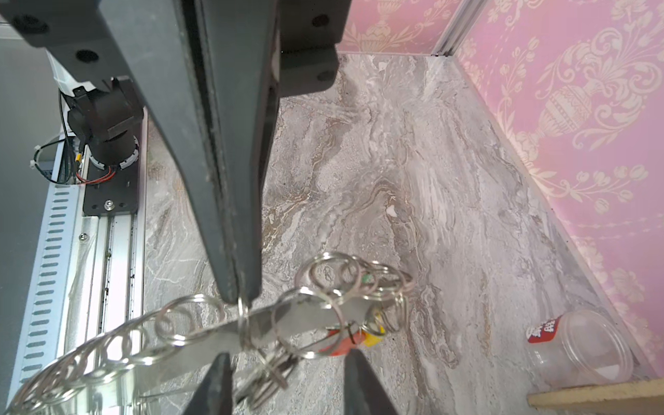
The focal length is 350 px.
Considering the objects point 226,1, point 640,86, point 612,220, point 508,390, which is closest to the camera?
point 226,1

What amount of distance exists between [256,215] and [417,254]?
1.710ft

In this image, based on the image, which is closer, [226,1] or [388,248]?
[226,1]

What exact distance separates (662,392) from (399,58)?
677mm

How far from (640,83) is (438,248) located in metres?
0.389

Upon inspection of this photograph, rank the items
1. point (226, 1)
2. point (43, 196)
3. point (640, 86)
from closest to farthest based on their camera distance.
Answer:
point (226, 1) → point (43, 196) → point (640, 86)

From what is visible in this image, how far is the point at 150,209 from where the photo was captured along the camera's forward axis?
0.483 meters

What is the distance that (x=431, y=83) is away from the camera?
814 mm

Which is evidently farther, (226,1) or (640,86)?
(640,86)

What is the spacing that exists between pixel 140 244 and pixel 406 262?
0.394m

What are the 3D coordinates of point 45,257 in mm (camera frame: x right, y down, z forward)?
(-367, 61, 411)

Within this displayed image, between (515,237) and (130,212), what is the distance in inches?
24.89

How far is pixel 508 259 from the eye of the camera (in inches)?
24.98

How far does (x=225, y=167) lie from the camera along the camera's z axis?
0.086 metres

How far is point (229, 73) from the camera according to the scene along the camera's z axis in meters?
0.083

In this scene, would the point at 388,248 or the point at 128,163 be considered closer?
the point at 128,163

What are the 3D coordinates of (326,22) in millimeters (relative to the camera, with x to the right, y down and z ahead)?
(-2, -62, 121)

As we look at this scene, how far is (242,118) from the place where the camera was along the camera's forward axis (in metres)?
0.085

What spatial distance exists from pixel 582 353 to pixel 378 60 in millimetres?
609

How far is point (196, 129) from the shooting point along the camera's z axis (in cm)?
8.3

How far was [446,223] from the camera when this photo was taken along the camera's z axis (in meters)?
0.632

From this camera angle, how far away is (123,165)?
48.0 centimetres

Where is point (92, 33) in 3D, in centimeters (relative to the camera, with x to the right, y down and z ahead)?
(-7.0, -4.7, 8.9)
